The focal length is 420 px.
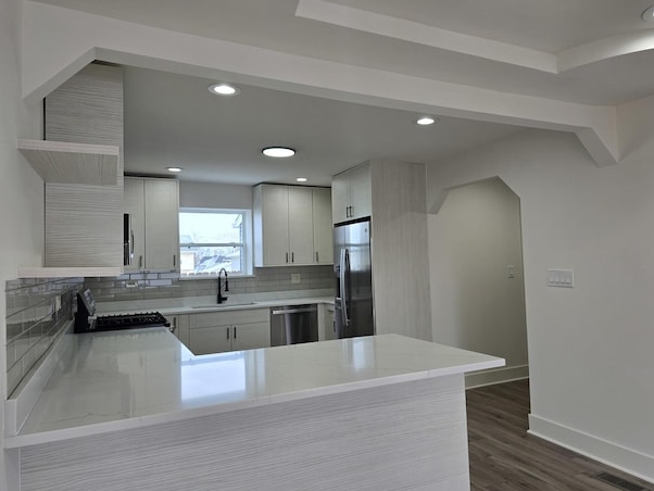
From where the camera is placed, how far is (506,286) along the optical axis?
489 centimetres

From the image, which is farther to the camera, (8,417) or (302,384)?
(302,384)

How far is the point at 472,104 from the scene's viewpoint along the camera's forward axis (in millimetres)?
2264

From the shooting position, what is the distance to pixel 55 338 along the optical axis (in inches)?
81.1

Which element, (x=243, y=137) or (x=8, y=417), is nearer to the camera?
(x=8, y=417)

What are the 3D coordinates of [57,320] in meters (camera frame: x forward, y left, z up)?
(2.09, 1.33, -0.37)

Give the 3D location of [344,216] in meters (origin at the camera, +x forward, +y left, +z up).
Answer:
(4.63, -0.20, 0.31)

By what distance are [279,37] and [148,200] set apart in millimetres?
3313

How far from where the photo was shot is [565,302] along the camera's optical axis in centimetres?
308

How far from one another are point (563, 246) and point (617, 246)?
0.39 metres

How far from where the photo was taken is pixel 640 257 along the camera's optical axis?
261 cm

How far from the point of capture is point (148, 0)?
4.71 feet

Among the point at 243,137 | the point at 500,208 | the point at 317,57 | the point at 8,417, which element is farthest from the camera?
the point at 500,208

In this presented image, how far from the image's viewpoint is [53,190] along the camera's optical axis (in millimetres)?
1829

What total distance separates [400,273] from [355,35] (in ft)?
9.47

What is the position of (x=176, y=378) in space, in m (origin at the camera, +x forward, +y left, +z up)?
(1.58, 0.56, -0.50)

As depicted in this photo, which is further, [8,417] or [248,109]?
[248,109]

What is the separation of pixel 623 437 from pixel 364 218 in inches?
104

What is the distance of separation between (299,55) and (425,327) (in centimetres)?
325

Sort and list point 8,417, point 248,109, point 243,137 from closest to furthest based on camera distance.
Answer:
1. point 8,417
2. point 248,109
3. point 243,137

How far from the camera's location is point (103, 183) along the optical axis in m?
1.79

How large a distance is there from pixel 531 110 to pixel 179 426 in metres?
2.42

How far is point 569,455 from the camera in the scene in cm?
292
